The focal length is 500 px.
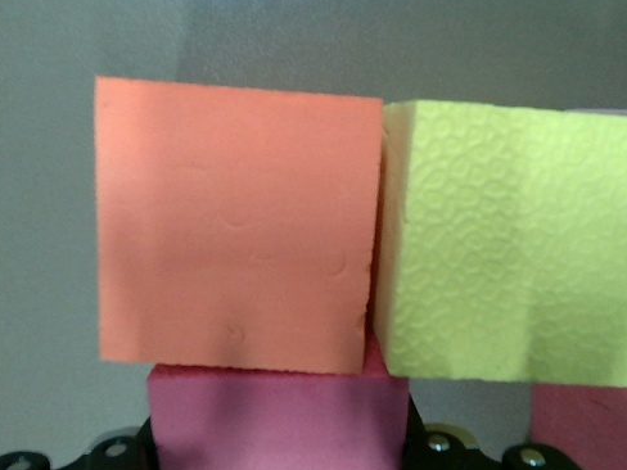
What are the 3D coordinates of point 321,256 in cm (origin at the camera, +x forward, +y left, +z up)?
(10.1, -0.2, -0.4)

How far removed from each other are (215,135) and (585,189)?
73mm

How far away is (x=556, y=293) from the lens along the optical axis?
0.329ft

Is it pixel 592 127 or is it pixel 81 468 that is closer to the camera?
pixel 592 127

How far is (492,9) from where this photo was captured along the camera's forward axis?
0.15 m

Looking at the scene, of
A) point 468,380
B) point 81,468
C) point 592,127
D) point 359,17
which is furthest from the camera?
point 468,380

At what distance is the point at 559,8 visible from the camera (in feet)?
0.50

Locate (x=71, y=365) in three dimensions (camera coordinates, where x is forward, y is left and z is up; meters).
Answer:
(0.178, 0.085, -0.046)

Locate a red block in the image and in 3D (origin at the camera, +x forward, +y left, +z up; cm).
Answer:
(278, 430), at (11.2, 0.8, -4.3)

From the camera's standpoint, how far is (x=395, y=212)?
3.92 inches

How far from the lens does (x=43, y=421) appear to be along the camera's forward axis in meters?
0.18

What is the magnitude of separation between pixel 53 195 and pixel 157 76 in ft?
0.17

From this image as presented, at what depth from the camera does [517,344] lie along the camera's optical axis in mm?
102

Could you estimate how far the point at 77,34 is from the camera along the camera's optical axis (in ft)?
0.50

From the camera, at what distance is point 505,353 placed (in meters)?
0.10

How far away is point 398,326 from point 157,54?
0.11m

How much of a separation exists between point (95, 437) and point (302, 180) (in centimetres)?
14.3

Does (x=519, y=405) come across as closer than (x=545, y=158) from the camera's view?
No
